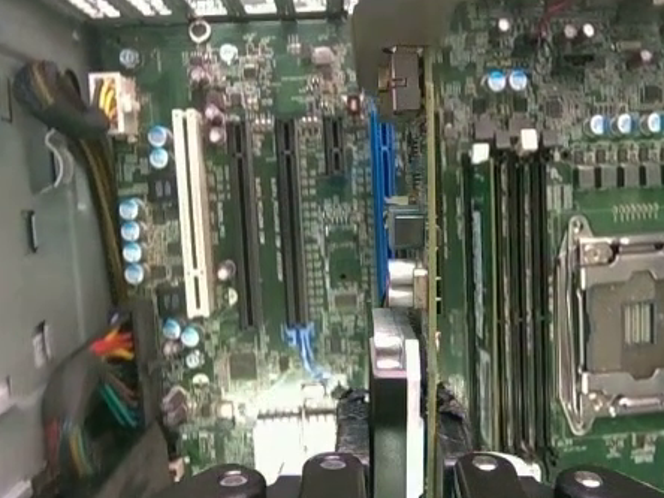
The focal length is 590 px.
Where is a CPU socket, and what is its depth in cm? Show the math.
Position in the image: (634, 301)
Endpoints: (632, 234), (640, 414)
Size in pixels = √((640 - 632)² + (414 - 234)²) = 180 px
True size ≈ 8.5 cm
Depth = focal length · true size / size in pixels = 590 · 8.5 / 180 = 27.9 cm
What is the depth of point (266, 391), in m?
0.265
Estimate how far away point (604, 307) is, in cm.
27.0
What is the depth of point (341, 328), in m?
0.265
